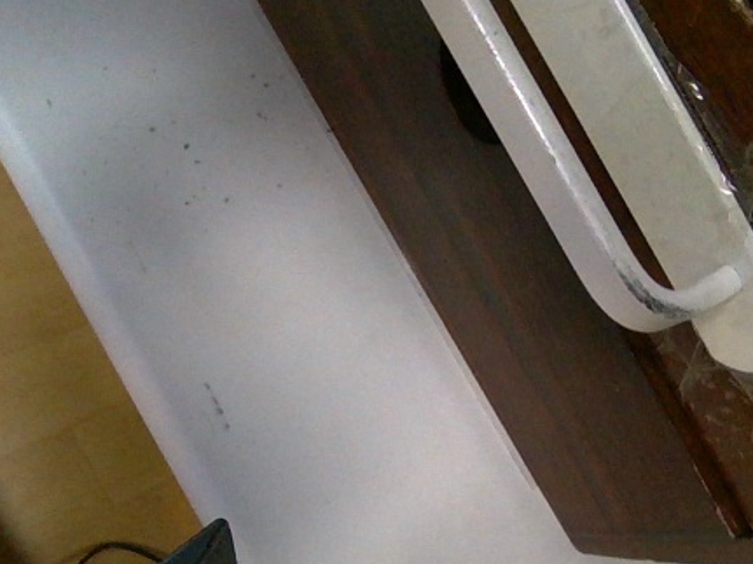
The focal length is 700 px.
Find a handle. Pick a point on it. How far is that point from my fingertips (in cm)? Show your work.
Where the fingertips would meet: pixel (506, 540), depth ≈ 10.0 cm
Handle: pixel (666, 173), depth ≈ 16.5 cm
Ahead = object depth − fingertip depth = 16.5 − 10.0 = 6.5 cm
Right of the fingertips ≈ 4.3 cm
Down from the fingertips ≈ -7.3 cm
Distance = √(ahead² + right² + down²) = √(6.5² + 4.3² + (-7.3)²) = 10.7 cm
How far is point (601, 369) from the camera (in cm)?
23.1
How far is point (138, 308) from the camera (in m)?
0.278
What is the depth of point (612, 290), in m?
0.159
